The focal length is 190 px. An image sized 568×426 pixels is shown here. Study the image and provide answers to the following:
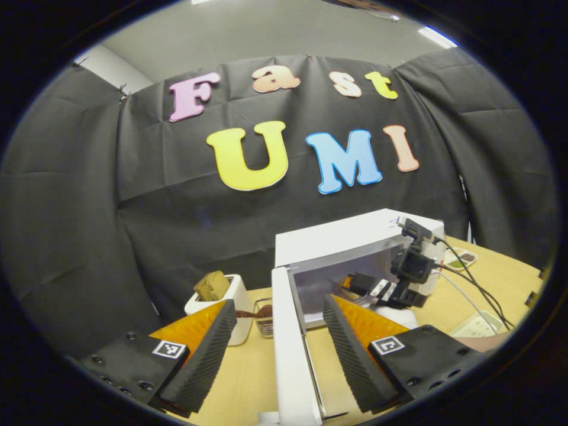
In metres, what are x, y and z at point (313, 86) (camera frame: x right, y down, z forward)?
(0.175, -0.792, 0.810)

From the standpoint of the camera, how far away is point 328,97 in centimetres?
82.3

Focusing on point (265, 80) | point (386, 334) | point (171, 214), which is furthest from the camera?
point (265, 80)

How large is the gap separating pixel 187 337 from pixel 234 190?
708 mm

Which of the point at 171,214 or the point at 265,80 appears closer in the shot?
the point at 171,214

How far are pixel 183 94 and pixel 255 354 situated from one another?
1.303 meters

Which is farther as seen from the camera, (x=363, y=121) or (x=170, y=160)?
(x=363, y=121)

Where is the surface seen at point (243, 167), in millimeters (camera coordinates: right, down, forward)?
(-167, -215, 754)

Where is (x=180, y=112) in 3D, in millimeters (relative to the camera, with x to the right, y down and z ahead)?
(-516, -583, 724)

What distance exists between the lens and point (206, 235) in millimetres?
711

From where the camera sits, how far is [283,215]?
0.780 metres

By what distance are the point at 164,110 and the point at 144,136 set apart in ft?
0.647

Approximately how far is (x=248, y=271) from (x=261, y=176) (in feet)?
1.498

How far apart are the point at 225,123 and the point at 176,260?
0.726 m

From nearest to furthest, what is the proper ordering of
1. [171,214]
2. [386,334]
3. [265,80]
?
[386,334] → [171,214] → [265,80]

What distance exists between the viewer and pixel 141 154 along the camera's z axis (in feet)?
2.155

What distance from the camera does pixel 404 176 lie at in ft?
2.850

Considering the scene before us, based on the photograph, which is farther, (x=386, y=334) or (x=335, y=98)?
(x=335, y=98)

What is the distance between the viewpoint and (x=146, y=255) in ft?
2.115

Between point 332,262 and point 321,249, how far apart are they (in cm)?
5.1

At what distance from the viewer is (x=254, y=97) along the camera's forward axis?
2.569ft

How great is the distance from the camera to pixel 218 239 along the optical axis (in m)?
0.721

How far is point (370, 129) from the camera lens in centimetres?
84.7
